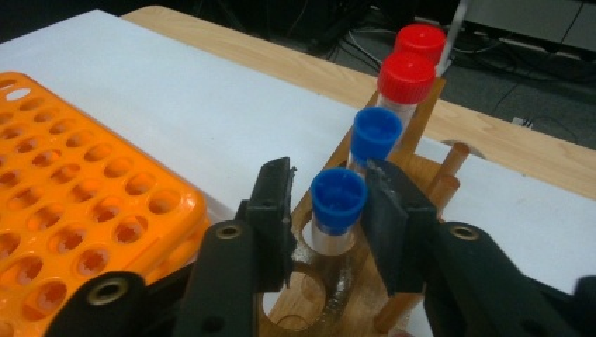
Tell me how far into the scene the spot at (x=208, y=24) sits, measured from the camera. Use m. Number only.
0.478
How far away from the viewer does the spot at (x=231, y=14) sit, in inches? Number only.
55.0
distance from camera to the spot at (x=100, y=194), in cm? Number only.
17.7
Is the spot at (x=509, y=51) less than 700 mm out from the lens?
No
